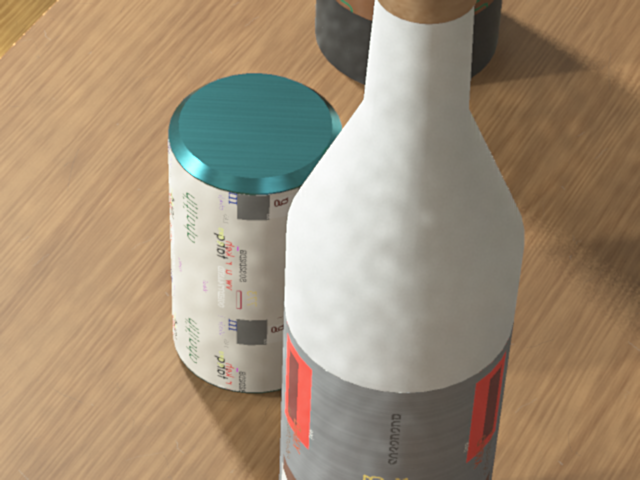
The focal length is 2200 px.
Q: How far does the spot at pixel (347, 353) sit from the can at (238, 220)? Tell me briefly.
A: About 0.137 metres apart.
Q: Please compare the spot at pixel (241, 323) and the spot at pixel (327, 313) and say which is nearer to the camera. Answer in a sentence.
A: The nearer one is the spot at pixel (327, 313).
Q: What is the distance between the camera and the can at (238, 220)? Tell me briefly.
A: Depth: 0.818 metres.
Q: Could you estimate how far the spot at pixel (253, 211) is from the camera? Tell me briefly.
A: Somewhere near 0.814 metres.
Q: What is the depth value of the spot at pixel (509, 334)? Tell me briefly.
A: About 0.718 metres from the camera.
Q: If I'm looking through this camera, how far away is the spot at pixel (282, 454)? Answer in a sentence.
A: It's about 0.773 metres away.
